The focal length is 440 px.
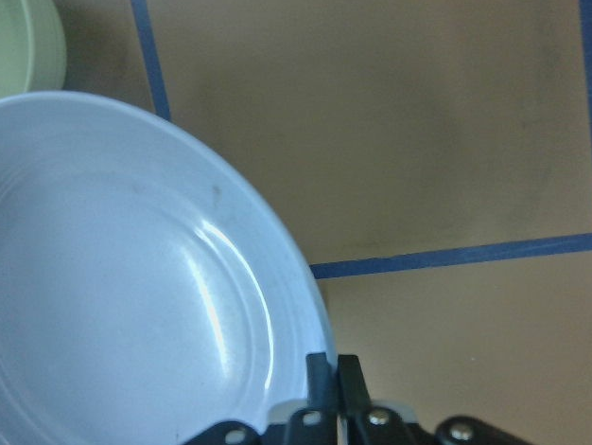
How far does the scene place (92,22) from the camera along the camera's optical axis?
0.279m

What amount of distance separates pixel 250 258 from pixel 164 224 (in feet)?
0.131

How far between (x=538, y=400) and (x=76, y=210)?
27.3 centimetres

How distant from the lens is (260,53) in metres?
0.260

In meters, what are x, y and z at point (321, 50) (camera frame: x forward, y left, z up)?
(0.251, -0.014, 0.098)

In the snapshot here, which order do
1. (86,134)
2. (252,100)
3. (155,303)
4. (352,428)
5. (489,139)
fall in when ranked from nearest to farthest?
(352,428) → (86,134) → (155,303) → (489,139) → (252,100)

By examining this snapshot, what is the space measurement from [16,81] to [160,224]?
0.197m

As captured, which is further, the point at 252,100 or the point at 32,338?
the point at 252,100

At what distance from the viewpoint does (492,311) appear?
0.258m

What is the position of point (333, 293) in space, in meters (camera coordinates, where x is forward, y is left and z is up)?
(0.279, -0.024, -0.045)

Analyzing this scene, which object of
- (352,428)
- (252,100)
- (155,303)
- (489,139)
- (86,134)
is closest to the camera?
(352,428)

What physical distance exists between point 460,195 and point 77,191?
19.5cm

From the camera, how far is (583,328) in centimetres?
24.8

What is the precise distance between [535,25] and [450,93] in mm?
52

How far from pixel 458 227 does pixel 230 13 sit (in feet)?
0.598

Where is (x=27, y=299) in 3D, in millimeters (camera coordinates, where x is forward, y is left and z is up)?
(189, 115, -33)

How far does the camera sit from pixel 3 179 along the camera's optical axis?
0.177m

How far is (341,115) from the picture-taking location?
0.256 meters

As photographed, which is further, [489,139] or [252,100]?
[252,100]

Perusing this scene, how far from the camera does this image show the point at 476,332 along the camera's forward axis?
0.263 meters

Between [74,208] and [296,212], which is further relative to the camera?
[296,212]

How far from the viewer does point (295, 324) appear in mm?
166

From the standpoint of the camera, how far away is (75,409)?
7.74 inches
